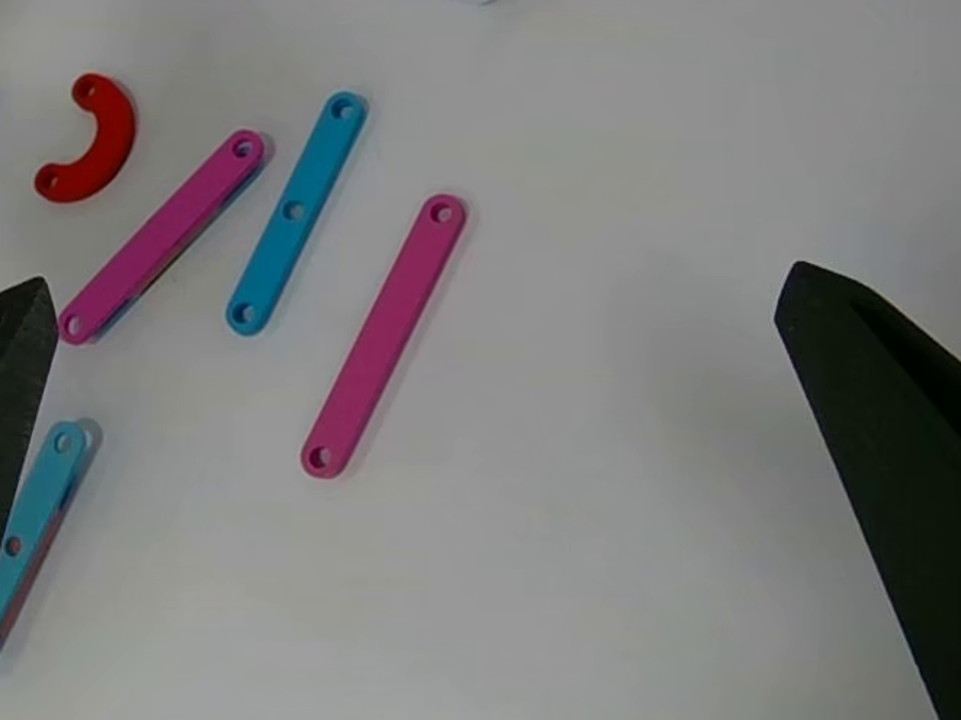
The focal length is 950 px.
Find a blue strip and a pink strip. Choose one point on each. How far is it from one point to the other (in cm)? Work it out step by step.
Blue strip: pixel (341, 119), depth ~ 42.4 cm
Pink strip: pixel (437, 228), depth ~ 39.5 cm
Offset in the image plane ~ 6.6 cm
Depth offset = 42.4 - 39.5 = 2.9 cm
Distance = sqrt(offset in the image plane**2 + depth offset**2) = sqrt(6.6**2 + 2.9**2) = 7.2 cm
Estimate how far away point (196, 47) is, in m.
0.472
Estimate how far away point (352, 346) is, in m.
0.402
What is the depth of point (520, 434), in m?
0.368
